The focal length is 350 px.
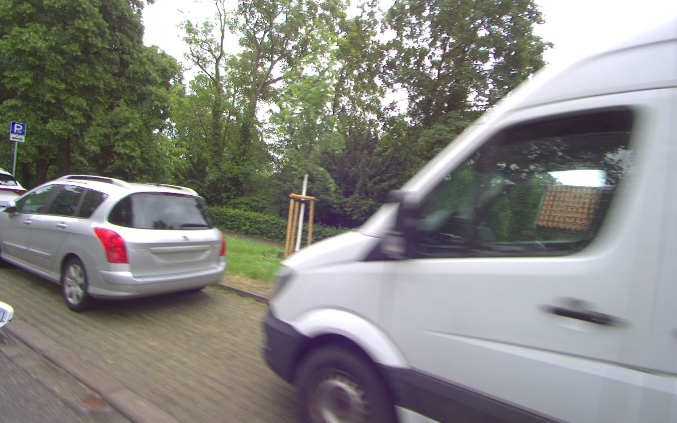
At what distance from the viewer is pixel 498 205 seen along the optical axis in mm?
1720

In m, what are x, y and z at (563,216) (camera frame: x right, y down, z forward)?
(1.00, -0.02, 1.56)

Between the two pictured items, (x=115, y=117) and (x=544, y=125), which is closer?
(x=544, y=125)

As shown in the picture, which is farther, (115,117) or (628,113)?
(115,117)

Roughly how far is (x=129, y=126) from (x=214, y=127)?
9.04m

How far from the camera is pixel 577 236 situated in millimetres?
1565

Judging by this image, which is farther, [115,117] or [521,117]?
[115,117]

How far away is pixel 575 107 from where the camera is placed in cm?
157

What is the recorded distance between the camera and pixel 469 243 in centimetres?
169

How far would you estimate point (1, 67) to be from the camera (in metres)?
13.3

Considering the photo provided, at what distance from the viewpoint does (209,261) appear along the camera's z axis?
187 inches

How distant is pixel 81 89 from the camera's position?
588 inches

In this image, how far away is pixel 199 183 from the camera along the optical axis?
2445 centimetres

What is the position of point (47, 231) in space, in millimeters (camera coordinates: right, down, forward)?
(-3721, 132, 4430)

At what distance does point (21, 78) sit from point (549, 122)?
18015mm

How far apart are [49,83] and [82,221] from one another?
13486 mm

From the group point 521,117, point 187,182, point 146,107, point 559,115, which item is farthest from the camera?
point 187,182

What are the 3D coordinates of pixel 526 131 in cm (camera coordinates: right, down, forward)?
(95, -44, 177)

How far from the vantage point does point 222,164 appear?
77.7ft

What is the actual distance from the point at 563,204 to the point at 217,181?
25.2 m

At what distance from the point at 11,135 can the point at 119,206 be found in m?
13.0

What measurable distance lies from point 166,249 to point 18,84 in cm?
1457

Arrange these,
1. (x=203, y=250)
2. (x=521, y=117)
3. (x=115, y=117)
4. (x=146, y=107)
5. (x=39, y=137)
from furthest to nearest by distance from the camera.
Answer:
(x=146, y=107) > (x=115, y=117) > (x=39, y=137) > (x=203, y=250) > (x=521, y=117)
